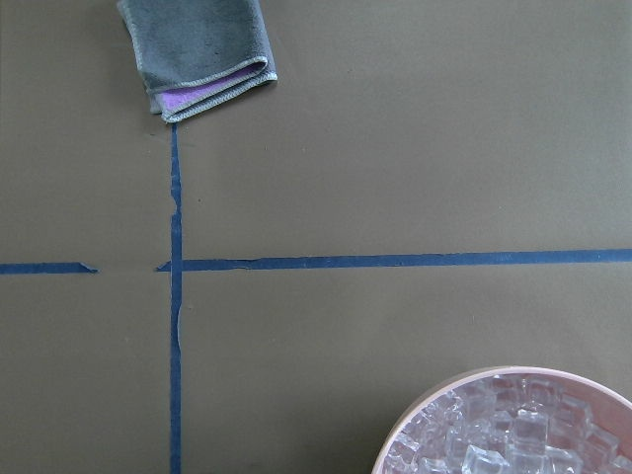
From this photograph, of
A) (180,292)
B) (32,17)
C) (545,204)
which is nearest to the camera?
(545,204)

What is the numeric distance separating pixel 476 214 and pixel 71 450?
1.353 ft

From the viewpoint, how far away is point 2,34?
437mm

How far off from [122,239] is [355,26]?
0.925 feet

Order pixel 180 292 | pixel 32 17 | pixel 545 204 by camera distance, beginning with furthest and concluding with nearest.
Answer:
pixel 32 17 > pixel 180 292 > pixel 545 204

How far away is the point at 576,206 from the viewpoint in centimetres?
37.7

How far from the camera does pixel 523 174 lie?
0.382 m

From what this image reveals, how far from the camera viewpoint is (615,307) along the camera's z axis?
0.369 meters

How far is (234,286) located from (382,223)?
140mm

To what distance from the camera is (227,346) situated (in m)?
0.399

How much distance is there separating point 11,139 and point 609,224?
0.538 metres

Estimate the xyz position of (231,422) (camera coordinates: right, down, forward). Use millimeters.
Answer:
(-74, 161, 395)

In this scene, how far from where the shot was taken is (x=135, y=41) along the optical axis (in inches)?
16.04

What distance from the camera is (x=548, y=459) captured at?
31.2cm

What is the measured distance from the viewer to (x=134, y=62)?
0.422 m

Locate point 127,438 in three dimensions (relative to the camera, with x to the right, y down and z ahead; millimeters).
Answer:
(-167, 180, 403)

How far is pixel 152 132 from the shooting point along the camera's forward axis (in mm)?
416

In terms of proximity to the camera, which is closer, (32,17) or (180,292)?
(180,292)

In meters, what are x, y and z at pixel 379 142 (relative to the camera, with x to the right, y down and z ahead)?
(0.054, -0.080, 0.396)

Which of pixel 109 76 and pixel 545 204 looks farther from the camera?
pixel 109 76

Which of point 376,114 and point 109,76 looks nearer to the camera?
point 376,114

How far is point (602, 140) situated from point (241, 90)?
308 millimetres

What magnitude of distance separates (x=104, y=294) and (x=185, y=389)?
113 millimetres
